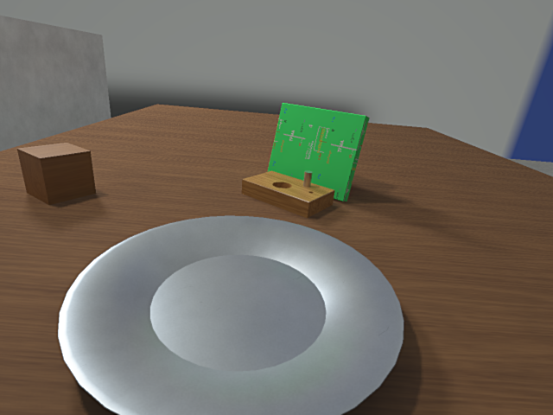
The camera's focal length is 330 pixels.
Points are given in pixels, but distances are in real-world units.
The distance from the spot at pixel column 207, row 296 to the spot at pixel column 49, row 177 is 197 millimeters.
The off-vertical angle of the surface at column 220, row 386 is 67°.
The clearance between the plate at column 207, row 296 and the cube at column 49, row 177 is 126 millimeters.
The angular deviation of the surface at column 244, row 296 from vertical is 90°.
